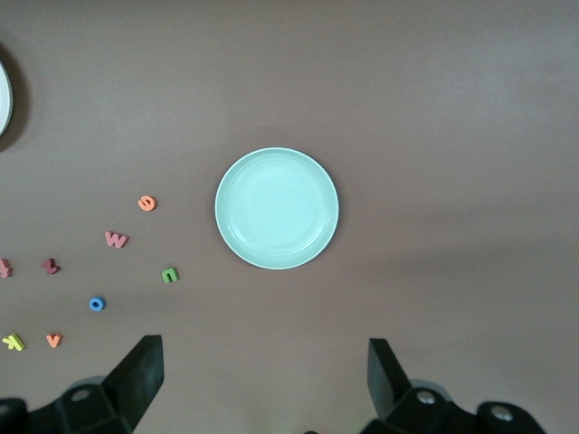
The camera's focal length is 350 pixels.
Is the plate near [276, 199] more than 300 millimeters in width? No
